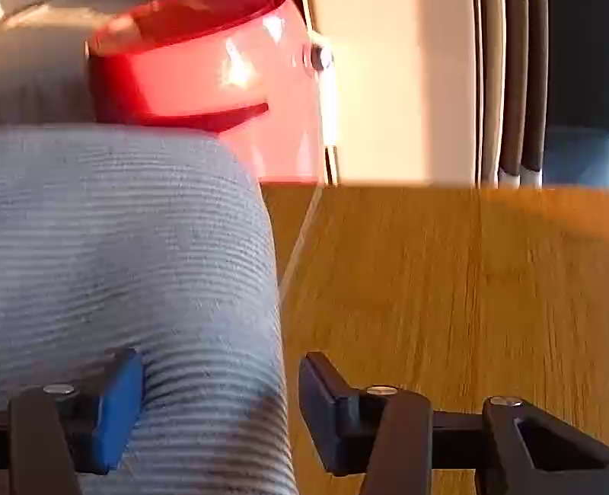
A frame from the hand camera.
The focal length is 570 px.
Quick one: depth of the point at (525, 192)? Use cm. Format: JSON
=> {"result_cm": 29.0}
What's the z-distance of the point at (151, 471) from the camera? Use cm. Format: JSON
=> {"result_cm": 12.3}
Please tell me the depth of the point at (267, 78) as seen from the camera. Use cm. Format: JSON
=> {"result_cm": 53.4}
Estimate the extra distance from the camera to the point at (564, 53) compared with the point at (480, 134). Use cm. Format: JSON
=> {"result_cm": 32.6}
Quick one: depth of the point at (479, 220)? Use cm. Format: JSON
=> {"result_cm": 27.8}
